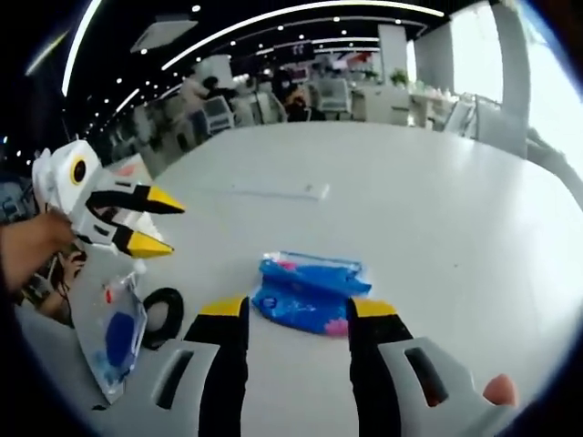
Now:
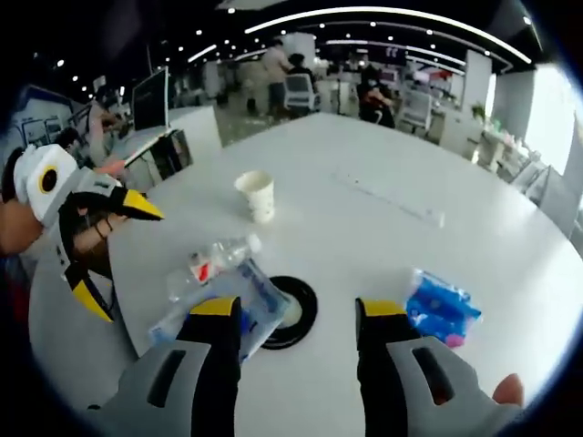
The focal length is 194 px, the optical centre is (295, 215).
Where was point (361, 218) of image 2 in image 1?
[230, 218]
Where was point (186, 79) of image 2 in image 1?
[119, 130]
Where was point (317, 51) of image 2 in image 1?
[230, 69]
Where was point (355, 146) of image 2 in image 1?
[246, 151]
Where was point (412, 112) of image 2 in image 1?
[332, 100]
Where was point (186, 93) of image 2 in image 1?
[121, 144]
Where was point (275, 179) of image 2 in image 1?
hidden
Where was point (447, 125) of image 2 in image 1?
[368, 101]
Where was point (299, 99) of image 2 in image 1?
[219, 122]
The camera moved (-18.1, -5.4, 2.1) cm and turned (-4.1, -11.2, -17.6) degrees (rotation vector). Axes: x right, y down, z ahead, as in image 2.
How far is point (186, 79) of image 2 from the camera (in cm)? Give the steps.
Match in image 1: (119, 130)
Lens distortion: too large to triangulate
Depth ≈ 308.8 cm
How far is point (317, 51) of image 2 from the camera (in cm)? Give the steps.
Match in image 1: (230, 69)
Lens distortion: too large to triangulate
Depth ≈ 256.3 cm
